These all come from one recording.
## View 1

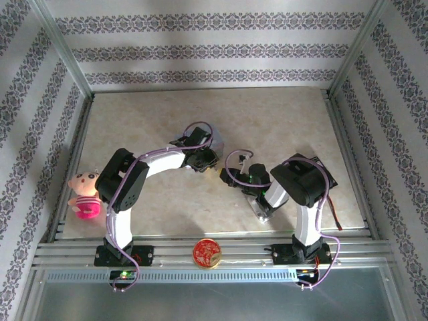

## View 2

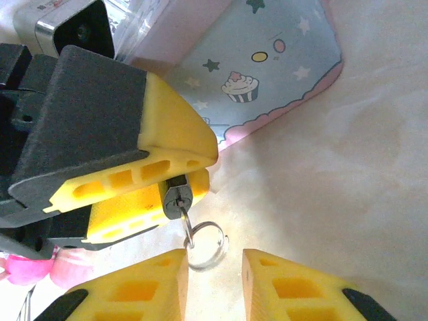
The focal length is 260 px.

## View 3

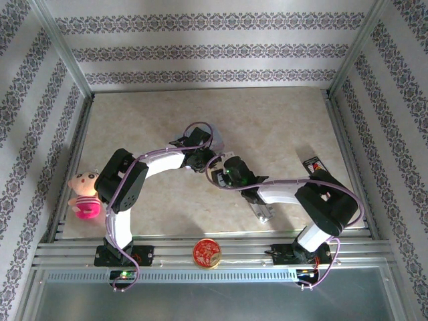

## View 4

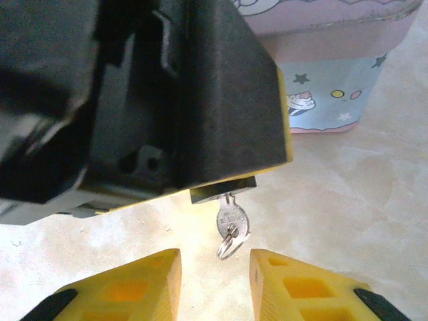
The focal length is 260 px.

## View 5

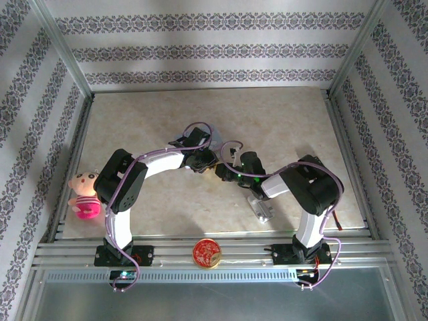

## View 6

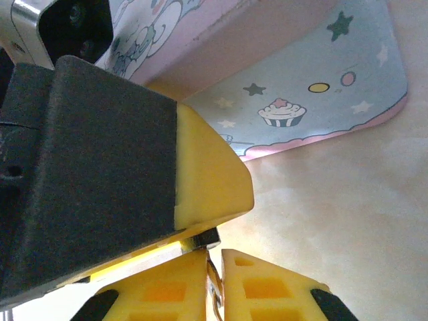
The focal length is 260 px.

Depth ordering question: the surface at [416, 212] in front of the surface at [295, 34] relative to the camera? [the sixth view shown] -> Nope
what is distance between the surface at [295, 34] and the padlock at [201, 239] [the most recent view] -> About 7 centimeters, straight-line.
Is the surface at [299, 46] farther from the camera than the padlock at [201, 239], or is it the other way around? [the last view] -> I think the padlock at [201, 239].
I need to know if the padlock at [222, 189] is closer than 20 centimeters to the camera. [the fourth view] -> Yep
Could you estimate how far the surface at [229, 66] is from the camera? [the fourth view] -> Depth: 6 centimeters.
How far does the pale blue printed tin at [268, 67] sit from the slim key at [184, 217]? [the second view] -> ~7 centimeters
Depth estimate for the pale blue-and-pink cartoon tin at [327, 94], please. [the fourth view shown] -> About 12 centimeters from the camera.
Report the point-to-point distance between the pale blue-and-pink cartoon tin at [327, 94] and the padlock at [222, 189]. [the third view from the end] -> I get 7 centimeters.
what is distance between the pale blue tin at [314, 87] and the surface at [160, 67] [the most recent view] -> I get 5 centimeters.
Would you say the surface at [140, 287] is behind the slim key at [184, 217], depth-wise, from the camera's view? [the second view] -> Nope
